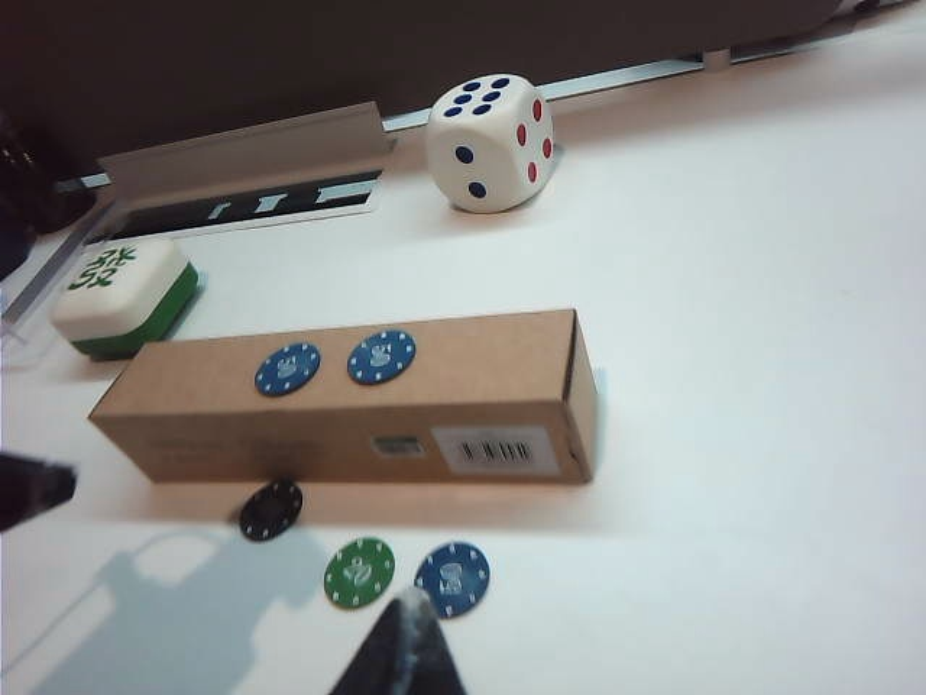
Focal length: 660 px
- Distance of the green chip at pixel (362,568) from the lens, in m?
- 0.347m.
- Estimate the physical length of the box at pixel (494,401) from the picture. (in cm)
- 29.8cm.
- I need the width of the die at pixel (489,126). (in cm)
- 10.5cm.
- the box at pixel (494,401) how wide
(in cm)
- 8.9cm.
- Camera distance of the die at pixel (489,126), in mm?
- 496mm.
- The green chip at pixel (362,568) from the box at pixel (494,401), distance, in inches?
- 4.7in.
